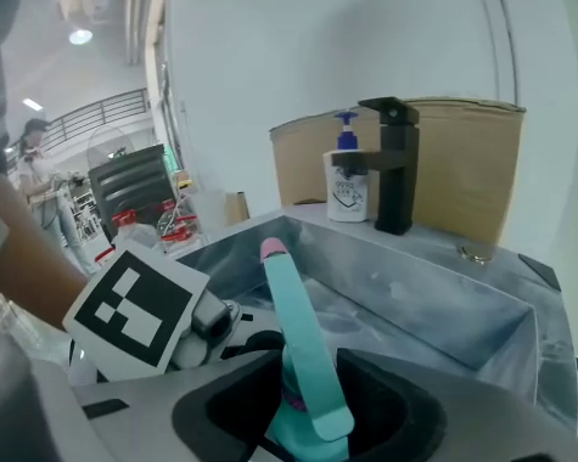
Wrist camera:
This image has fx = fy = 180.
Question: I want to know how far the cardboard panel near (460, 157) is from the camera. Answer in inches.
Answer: Approximately 8.0 in.

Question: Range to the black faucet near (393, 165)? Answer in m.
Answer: The camera is 0.178 m from the black faucet near (393, 165).

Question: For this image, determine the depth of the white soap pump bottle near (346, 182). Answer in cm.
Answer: Somewhere near 27.8 cm.

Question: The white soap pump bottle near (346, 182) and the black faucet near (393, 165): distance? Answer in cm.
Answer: About 10.3 cm.

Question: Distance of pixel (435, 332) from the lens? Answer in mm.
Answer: 180 mm.

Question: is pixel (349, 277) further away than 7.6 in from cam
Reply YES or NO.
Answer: YES

